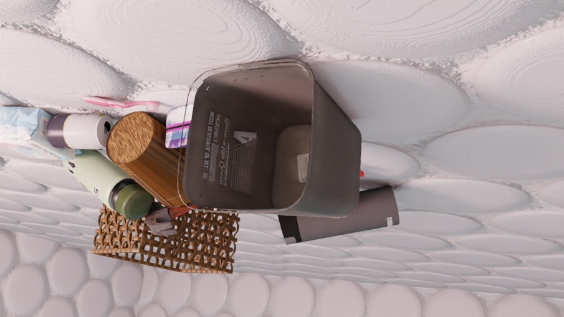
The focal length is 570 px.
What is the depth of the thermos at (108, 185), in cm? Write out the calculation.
Edge pixels: (75, 154), (145, 215)
True span parallel to the image plane ≈ 18.7 cm
Span in pixels = sqrt((145 - 75)^2 + (215 - 154)^2) = 93 px
Depth = focal length * true span / span in pixels = 570 * 18.7 / 93 = 114.6 cm
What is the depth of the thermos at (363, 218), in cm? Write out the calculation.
Edge pixels: (280, 227), (397, 204)
True span parallel to the image plane ≈ 24.8 cm
Span in pixels = sqrt((397 - 280)^2 + (227 - 204)^2) = 119 px
Depth = focal length * true span / span in pixels = 570 * 24.8 / 119 = 118.8 cm
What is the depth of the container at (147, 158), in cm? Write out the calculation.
Edge pixels: (109, 133), (189, 202)
True span parallel to the image plane ≈ 19.1 cm
Span in pixels = sqrt((189 - 109)^2 + (202 - 133)^2) = 106 px
Depth = focal length * true span / span in pixels = 570 * 19.1 / 106 = 102.7 cm
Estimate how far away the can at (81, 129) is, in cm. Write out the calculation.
Edge pixels: (46, 130), (110, 132)
True span parallel to the image plane ≈ 11.5 cm
Span in pixels = sqrt((110 - 46)^2 + (132 - 130)^2) = 64 px
Depth = focal length * true span / span in pixels = 570 * 11.5 / 64 = 102.4 cm
